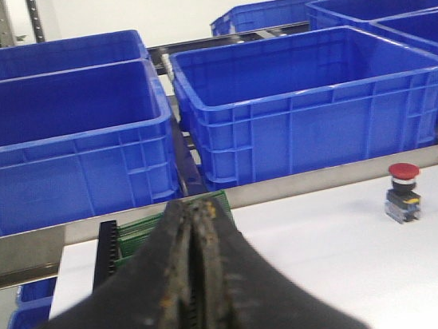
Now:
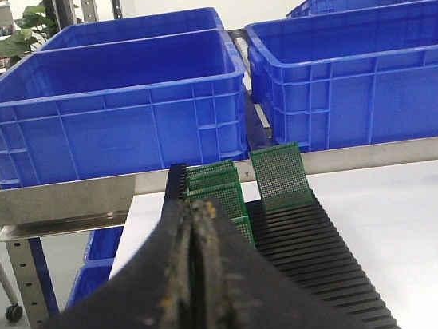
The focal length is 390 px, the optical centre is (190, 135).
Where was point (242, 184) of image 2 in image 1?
hidden
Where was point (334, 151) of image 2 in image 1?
[260, 184]
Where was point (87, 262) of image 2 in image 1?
[20, 304]
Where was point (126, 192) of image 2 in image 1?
[55, 243]
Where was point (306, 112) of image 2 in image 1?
[232, 150]
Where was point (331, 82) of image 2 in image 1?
[252, 122]
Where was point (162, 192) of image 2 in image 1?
[95, 239]
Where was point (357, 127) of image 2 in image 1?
[278, 159]
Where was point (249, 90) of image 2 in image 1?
[177, 118]
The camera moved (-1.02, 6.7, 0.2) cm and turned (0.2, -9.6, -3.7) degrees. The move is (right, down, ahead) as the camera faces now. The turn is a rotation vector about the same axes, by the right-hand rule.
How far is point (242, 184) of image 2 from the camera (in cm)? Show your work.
Match in image 1: hidden, so can't triangulate
Depth ≈ 62.2 cm
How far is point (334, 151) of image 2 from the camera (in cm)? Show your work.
Match in image 1: (260, 184)
Lens distortion: small
Without the rotation = (260, 184) rotated by (-0.2, 9.6, 3.7) degrees = (327, 194)
Parallax in y = 194 - 151 = 43 px
Pixels from centre = 194 - 135 = 59 px
Depth = (focal length · move down - pixels from centre · move ahead) / parallax = (390 · 6.7 - 59 · 0.2) / 43 = (2613 - 11.8) / 43 = 2601.2 / 43 = 60.5 cm
